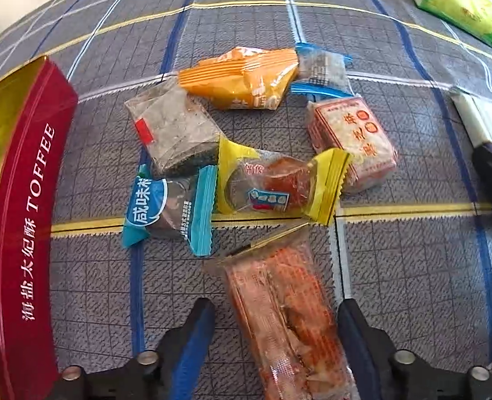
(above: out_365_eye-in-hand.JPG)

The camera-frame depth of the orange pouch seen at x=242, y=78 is 14 cm.
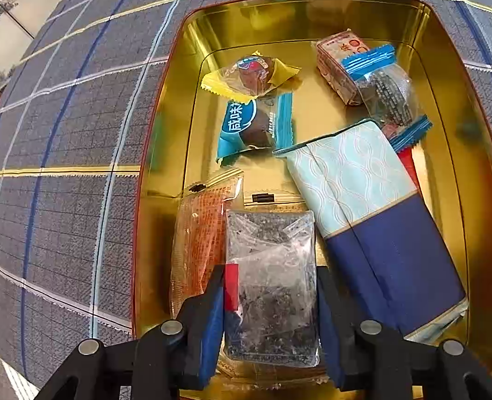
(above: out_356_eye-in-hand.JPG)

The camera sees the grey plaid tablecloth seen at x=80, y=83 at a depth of 25 cm.
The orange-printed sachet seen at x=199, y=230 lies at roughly 14 cm from the camera.
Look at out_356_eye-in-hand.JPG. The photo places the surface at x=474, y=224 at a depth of 12 cm.
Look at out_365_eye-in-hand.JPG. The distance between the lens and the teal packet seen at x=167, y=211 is 11 cm.
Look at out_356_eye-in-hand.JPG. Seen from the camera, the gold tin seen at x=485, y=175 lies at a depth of 11 cm.
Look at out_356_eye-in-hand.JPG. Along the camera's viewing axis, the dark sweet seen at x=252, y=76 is 16 cm out.
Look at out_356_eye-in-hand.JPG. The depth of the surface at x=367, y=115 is 17 cm.
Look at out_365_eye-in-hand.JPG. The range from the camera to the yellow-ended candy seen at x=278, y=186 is 11 cm.
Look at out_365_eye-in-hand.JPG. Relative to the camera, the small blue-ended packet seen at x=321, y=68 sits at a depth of 15 cm.
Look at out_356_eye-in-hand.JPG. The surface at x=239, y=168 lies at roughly 18 cm from the camera.
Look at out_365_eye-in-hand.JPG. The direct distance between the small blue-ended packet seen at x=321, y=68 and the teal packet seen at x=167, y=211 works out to 12 cm.
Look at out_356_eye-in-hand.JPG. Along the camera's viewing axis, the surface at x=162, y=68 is 22 cm out.
